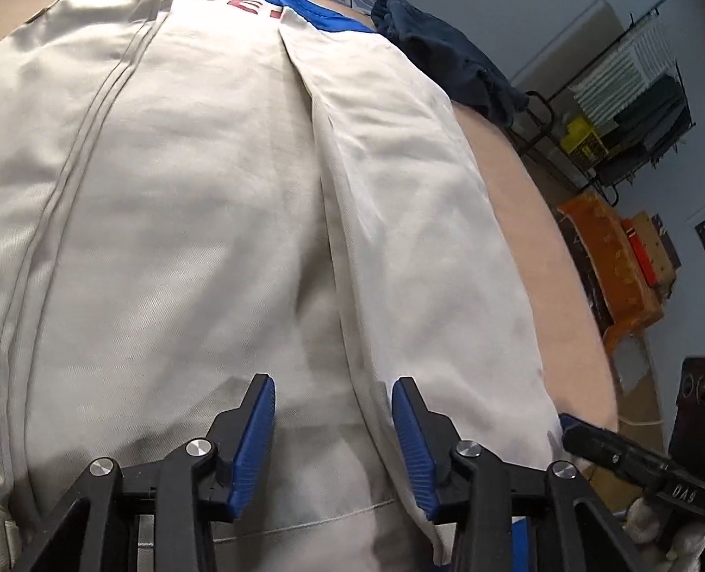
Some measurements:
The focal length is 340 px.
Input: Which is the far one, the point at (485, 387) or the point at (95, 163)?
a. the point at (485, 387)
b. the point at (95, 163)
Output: a
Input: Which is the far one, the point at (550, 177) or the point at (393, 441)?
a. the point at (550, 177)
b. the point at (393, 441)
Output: a
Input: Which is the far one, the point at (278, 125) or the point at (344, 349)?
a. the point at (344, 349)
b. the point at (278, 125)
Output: b
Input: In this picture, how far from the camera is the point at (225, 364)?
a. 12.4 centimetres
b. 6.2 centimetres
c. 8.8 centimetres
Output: a
